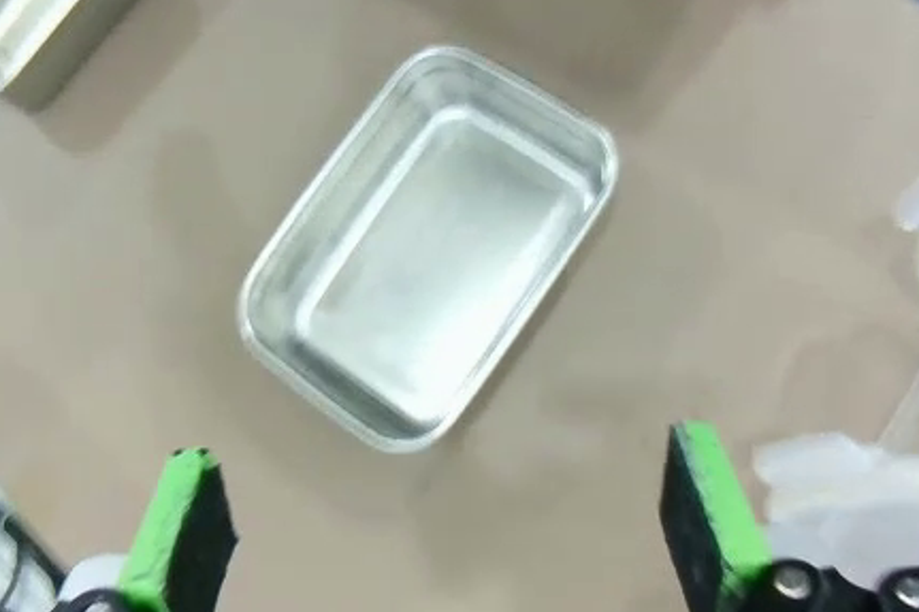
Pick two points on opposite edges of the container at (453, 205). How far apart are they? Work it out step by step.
True size ≈ 19.6 cm
Edges: (312, 402), (534, 89)
Size in pixels = √((534 − 312)² + (402 − 89)²) = 384 px
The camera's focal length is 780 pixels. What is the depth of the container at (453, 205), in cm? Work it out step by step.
Depth = focal length × true size / size in pixels = 780 × 19.6 / 384 = 39.8 cm
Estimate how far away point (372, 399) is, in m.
0.414
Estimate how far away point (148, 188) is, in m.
0.472
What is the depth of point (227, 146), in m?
0.467
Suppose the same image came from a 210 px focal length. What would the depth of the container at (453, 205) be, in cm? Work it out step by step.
Depth = focal length × true size / size in pixels = 210 × 19.6 / 384 = 10.7 cm
